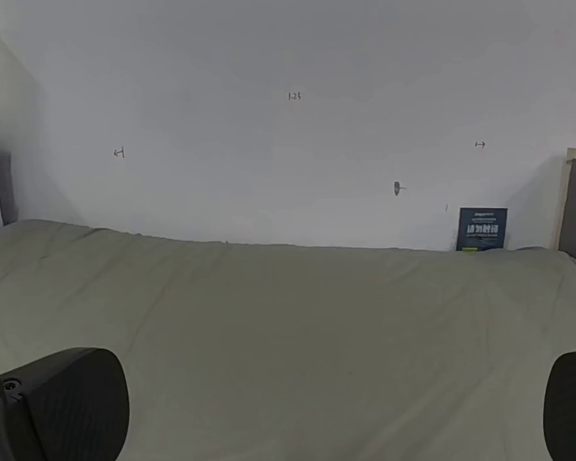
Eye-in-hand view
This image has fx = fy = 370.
Operator: How far into the scene is pixel column 423, row 446, counting from the camera? (in mm) Leave out the unit.
Robot: 432
Operator: Depth reading at pixel column 476, row 193? (in mm) Leave out the unit.
Robot: 1122
Operator: How far away does pixel column 113, row 165 sit from the point where this was shot? (in mm) Leave out the unit.
Robot: 1278
Operator: How far away does pixel column 557, row 427 sit from the point where this was shot? (in mm) Leave out the unit.
Robot: 70
Operator: Which one is more distant from the lens: pixel column 49, row 145 or pixel column 319, row 16?
Robot: pixel column 49, row 145
